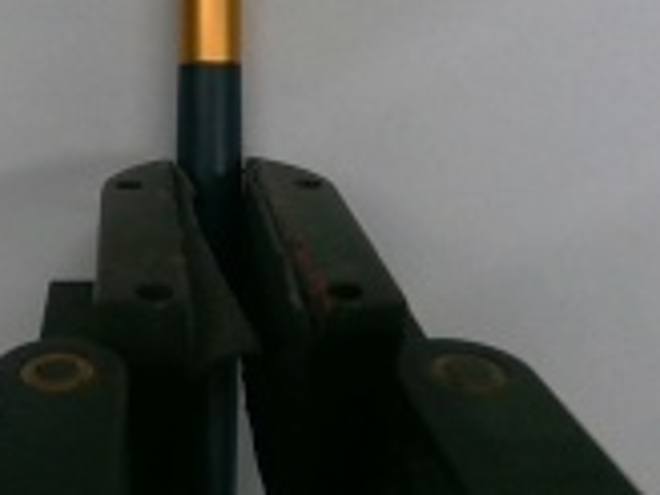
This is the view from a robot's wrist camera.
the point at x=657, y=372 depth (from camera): 0.120 metres
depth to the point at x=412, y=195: 0.112 metres
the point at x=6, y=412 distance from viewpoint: 0.063 metres
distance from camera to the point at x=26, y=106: 0.102 metres
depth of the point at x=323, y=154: 0.109 metres
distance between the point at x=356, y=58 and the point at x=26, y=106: 0.041 metres
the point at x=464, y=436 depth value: 0.068 metres
